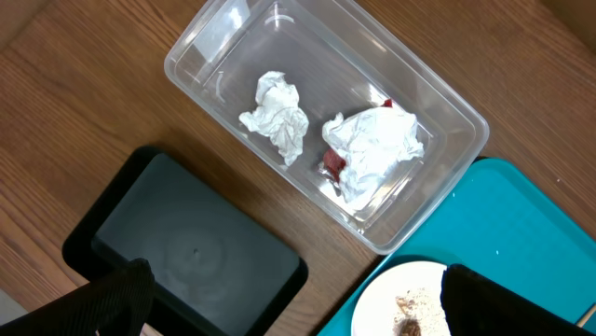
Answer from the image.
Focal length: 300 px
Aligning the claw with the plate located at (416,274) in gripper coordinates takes 16 cm right and 24 cm down.
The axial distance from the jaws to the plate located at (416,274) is 24 cm.
